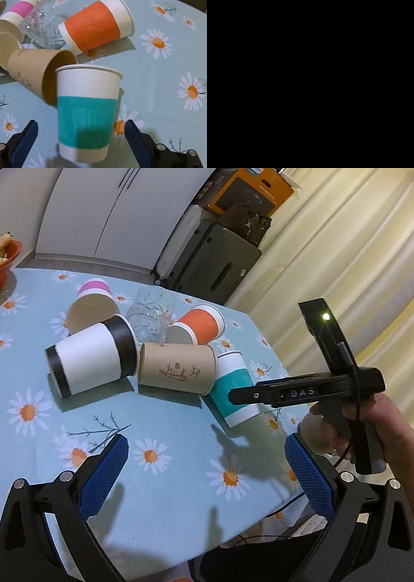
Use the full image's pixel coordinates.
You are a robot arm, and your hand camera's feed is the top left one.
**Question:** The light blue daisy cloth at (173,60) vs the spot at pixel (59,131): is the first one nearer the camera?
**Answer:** nope

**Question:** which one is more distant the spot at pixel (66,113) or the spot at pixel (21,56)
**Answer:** spot at pixel (21,56)

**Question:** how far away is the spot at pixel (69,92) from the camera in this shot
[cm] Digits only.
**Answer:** 10.7

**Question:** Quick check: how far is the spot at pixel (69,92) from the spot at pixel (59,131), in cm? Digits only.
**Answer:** 4.0

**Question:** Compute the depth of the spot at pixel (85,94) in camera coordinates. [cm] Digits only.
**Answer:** 10.4

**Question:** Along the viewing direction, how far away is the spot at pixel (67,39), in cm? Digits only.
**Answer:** 14.6

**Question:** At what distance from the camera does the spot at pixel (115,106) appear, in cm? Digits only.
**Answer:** 12.3

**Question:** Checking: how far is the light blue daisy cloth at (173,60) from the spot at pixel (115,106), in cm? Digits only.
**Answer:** 13.9

